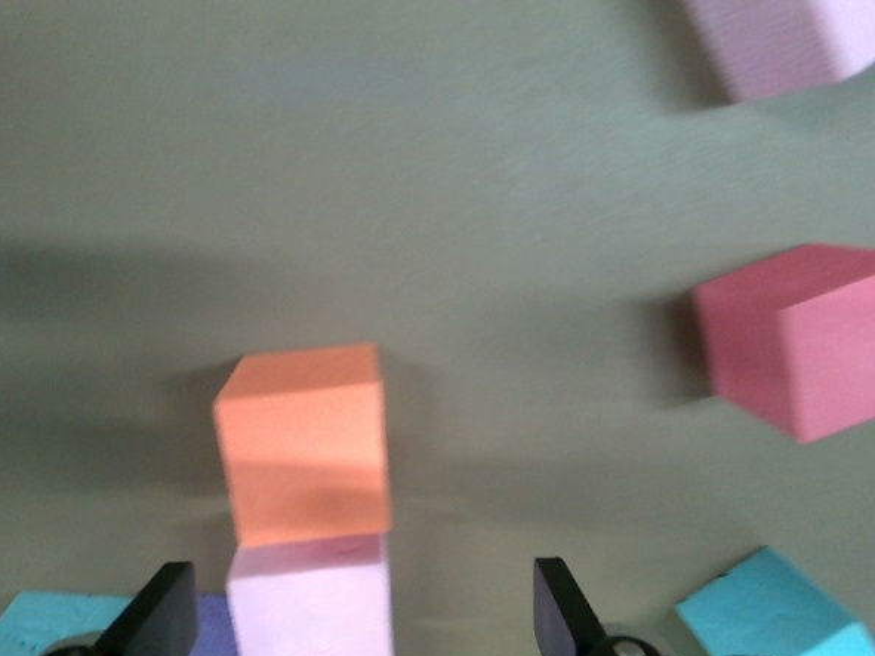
Horizontal move in the image needed to bring the pink cube at (772,48) to the orange block at (298,413): left.
If the orange block at (298,413) were picked up and set down at the pink block at (788,322), it would have traveled across the image to the right.
The way the orange block at (298,413) must go, vertically in the frame, to land at the pink cube at (772,48) is up.
For the pink cube at (772,48) versus the pink block at (788,322) in the camera frame, the vertical direction is up.
